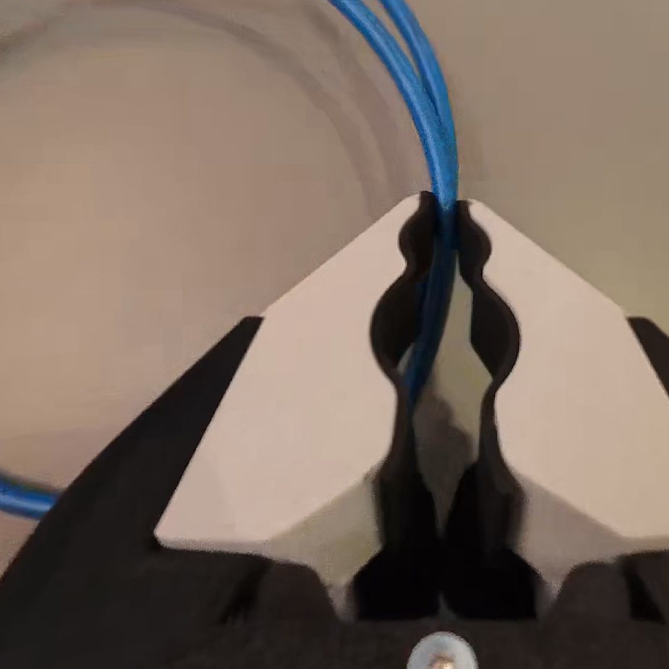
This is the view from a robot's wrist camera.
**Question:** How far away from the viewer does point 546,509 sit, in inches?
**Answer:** 2.6 in

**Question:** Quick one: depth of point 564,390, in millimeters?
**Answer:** 78 mm

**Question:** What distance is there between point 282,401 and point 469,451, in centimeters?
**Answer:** 9.3 cm

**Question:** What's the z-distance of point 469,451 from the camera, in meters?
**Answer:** 0.163 m

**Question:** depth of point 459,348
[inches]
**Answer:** 6.6 in

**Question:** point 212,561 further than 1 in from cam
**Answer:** yes

